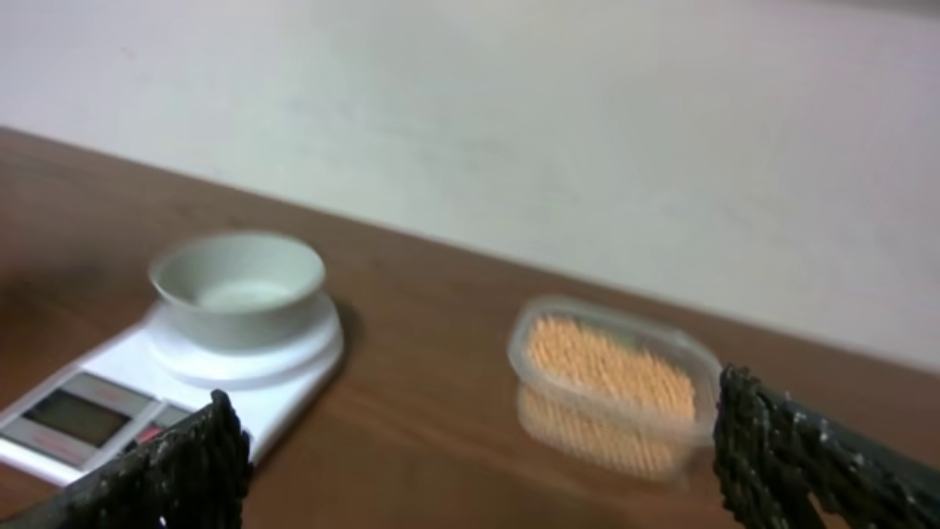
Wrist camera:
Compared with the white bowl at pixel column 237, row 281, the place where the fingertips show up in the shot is lower.
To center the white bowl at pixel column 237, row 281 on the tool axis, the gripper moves 201 mm left and 116 mm down.
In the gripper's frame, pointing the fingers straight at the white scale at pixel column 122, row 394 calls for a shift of 232 mm left and 142 mm down.
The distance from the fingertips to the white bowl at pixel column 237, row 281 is 377 mm.
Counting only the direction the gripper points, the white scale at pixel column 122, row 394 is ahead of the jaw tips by 179 mm.
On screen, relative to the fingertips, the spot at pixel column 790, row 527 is lower.
